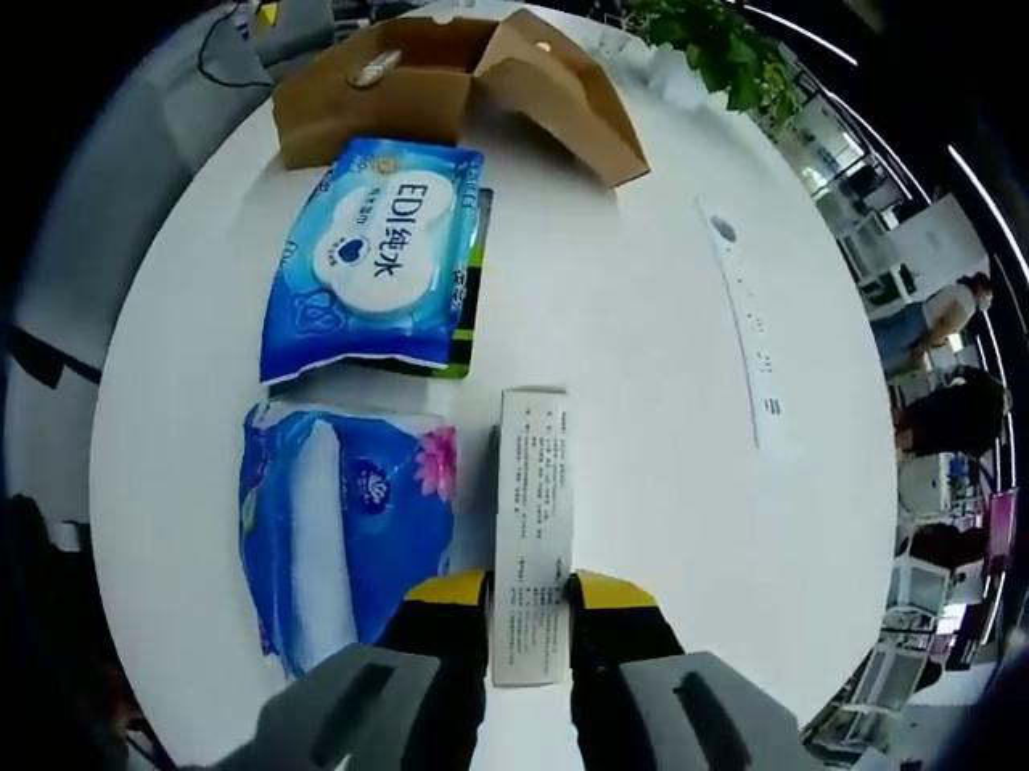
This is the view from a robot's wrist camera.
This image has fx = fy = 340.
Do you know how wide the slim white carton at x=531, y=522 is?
Something like 2.8 cm.
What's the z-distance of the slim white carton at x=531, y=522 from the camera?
The depth is 12.2 cm.
